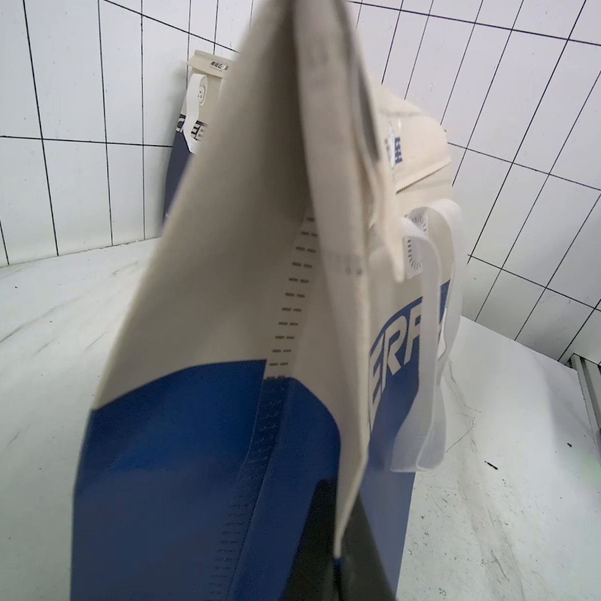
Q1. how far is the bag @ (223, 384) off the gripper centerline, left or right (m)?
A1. Probably 0.027 m left.

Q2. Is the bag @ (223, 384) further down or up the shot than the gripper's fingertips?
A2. In the shot, the bag @ (223, 384) appears further up.

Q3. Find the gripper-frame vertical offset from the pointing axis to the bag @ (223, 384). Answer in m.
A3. It's 0.030 m up in the gripper's frame.

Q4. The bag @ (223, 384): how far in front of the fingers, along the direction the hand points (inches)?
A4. About 0.3 in, forward only.

